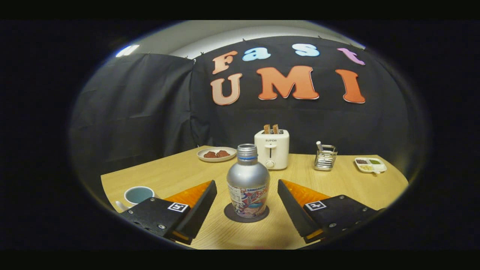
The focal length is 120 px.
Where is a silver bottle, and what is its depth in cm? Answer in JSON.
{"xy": [248, 182], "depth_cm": 17.9}
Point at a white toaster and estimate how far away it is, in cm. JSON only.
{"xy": [272, 149], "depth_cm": 45.9}
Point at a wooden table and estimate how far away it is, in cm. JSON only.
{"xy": [176, 170], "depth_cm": 47.0}
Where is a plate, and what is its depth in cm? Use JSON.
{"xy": [216, 154], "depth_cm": 66.6}
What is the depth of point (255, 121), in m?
0.899
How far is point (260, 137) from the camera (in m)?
0.468
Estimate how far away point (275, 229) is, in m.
0.176
